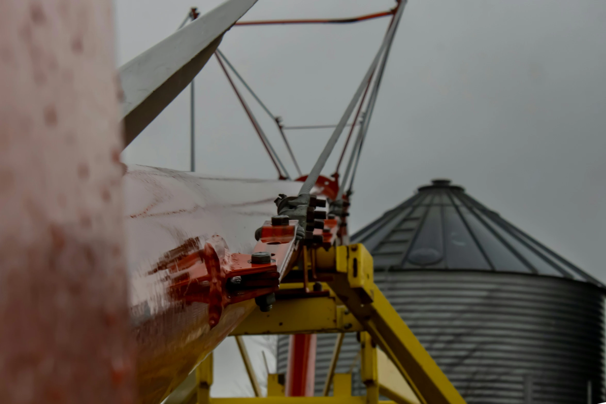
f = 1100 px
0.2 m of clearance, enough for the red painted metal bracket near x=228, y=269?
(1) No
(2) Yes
(2) Yes
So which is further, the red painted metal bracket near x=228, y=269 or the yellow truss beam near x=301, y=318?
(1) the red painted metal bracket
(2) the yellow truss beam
(2) the yellow truss beam
